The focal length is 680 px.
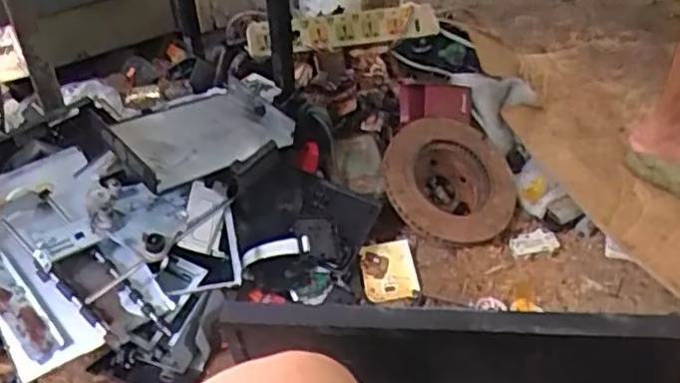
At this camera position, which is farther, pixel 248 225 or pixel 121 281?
pixel 248 225

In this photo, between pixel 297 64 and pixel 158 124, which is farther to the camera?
pixel 297 64

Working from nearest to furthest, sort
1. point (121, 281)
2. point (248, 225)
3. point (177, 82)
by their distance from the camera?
point (121, 281), point (248, 225), point (177, 82)

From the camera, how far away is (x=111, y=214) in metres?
1.025

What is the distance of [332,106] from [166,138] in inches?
13.51

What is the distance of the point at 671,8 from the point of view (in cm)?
154.7

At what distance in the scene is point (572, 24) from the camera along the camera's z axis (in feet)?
5.125

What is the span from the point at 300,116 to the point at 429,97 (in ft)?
0.861

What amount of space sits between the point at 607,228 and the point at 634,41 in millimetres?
627

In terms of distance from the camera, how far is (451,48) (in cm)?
148.2

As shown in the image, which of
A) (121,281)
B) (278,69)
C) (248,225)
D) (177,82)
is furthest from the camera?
(177,82)

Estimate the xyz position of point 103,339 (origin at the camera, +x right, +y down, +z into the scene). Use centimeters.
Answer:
(-32.4, 20.2, 93.4)

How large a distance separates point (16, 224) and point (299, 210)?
445 mm

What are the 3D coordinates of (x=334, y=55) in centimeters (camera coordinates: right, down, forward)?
(-1.2, -29.8, 149.4)

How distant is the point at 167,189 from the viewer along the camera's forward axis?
1.095 metres

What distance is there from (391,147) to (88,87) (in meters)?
0.690

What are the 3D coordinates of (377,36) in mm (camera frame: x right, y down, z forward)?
(81, -336, 1478)

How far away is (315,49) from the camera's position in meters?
1.489

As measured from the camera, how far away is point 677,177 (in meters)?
1.212

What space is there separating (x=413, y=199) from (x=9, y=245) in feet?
2.093

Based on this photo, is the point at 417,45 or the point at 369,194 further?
the point at 417,45

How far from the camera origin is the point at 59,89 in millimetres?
1464

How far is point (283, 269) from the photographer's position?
1125mm
